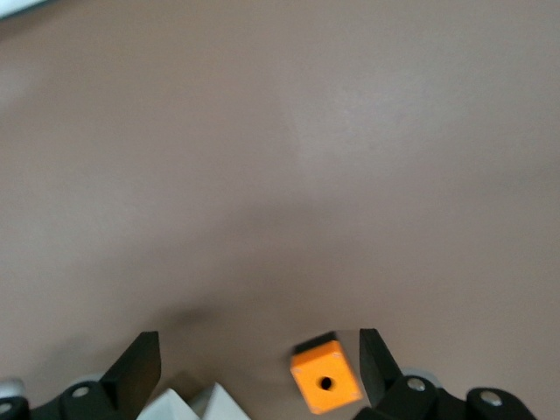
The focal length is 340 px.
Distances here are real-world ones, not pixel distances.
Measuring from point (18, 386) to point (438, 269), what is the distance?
72.0 cm

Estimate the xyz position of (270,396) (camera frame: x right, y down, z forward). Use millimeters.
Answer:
(-18, 304, 551)

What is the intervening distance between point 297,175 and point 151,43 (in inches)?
11.24

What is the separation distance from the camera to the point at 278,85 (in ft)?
1.58

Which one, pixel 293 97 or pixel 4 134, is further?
pixel 4 134

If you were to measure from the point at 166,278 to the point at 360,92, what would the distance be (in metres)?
0.41

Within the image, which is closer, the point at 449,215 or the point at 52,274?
the point at 449,215

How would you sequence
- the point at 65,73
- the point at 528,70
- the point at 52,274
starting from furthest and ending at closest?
the point at 52,274, the point at 65,73, the point at 528,70

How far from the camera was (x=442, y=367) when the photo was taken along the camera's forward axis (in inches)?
20.58

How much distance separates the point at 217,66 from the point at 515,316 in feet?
1.89

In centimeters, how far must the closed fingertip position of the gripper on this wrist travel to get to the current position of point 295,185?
35.2

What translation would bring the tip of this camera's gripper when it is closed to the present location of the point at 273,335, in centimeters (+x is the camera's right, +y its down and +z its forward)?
(-0.3, 13.7, 37.1)

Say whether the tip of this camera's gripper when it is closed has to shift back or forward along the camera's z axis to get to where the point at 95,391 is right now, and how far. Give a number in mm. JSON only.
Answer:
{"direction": "back", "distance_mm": 61}

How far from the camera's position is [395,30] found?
461mm

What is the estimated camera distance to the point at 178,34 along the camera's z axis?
19.03 inches

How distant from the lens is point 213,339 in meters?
0.54

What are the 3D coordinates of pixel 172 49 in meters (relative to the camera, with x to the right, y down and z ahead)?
(-0.158, -0.235, 0.487)

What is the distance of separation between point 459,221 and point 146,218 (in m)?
0.47

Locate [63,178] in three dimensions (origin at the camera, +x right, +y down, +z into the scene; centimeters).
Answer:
(-34.2, -5.2, 52.5)

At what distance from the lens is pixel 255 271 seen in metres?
0.52

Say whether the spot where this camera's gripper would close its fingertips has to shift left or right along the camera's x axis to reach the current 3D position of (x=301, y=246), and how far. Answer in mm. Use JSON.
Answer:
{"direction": "right", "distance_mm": 40}

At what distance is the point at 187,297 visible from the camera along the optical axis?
537mm

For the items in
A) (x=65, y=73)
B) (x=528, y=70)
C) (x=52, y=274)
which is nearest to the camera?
(x=528, y=70)

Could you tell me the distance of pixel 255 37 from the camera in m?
0.48

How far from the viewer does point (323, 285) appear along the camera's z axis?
20.42 inches

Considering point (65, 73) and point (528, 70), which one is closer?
point (528, 70)

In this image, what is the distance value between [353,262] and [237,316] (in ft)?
0.66
